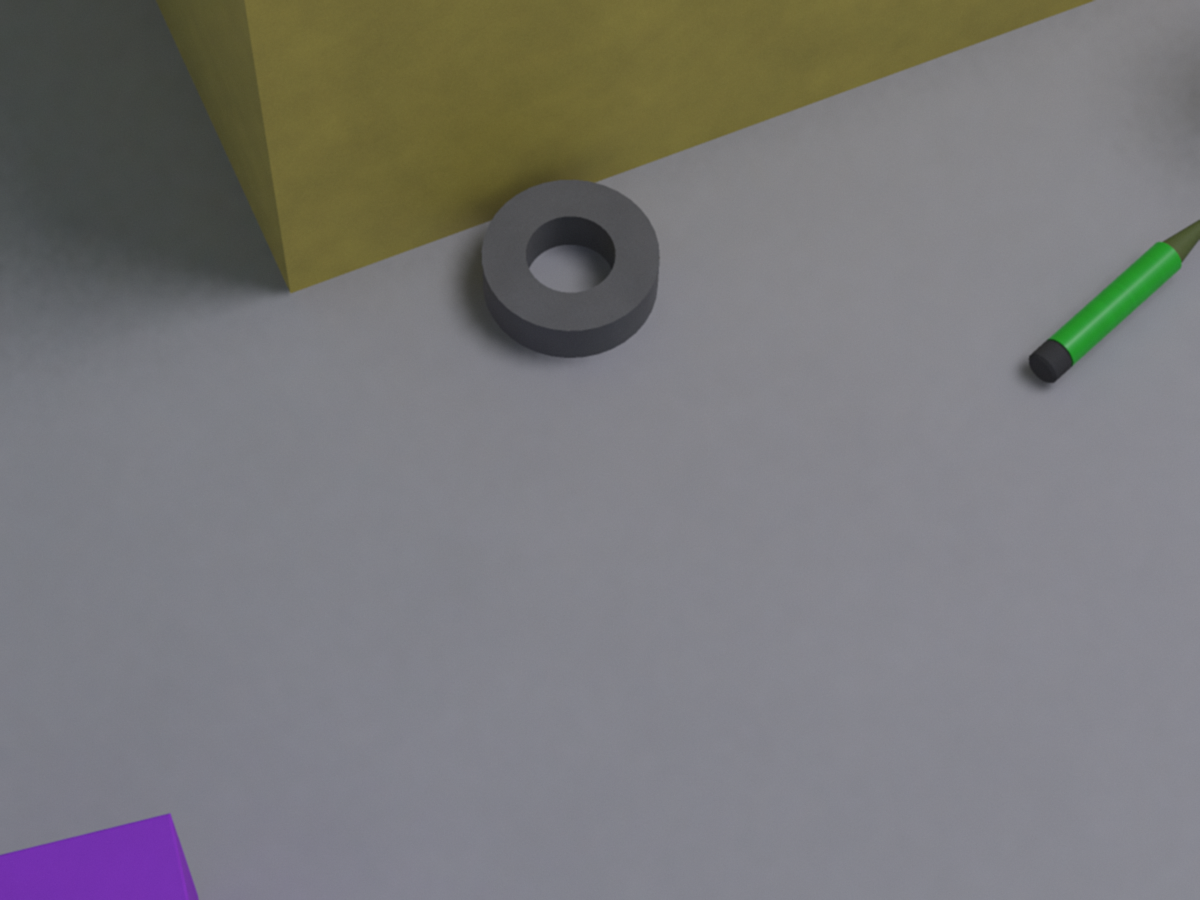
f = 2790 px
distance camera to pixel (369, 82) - 91.6 centimeters
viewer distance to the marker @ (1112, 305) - 99.2 centimeters
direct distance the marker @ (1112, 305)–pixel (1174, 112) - 9.9 centimeters
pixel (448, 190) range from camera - 99.1 centimeters
